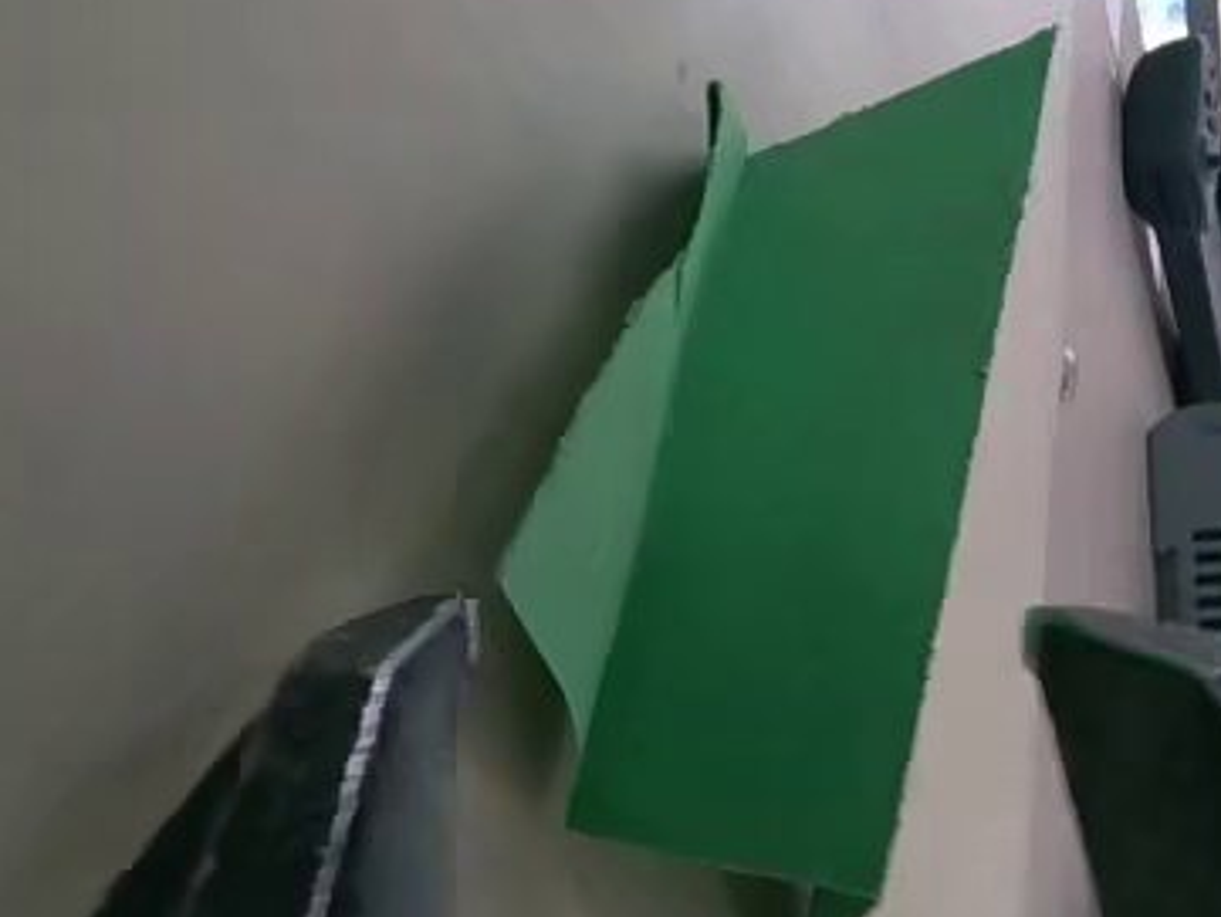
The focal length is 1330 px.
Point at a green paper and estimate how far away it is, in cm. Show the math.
Location: (728, 560)
Edges: (555, 467), (953, 550)
Span in the image = sqrt((953 - 555)**2 + (550 - 467)**2) = 407 px
True span ~ 4.0 cm
Distance from the camera = focal length * true span / span in the image = 1330 * 4.0 / 407 = 13.1 cm
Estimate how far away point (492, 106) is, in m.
0.13
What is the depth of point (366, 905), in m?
0.07
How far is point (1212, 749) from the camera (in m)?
0.07
